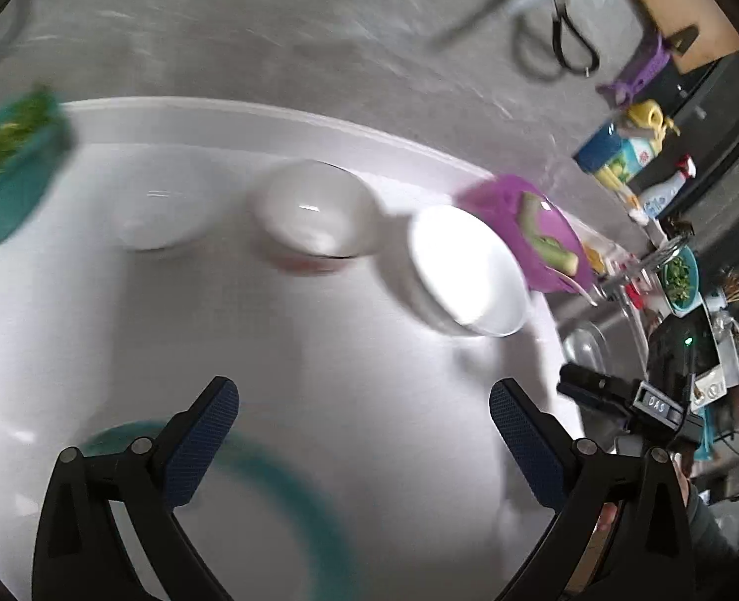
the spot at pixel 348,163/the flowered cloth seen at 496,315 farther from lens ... Not in the image
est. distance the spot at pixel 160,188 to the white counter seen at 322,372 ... 24.5cm
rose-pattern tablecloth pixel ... Not in frame
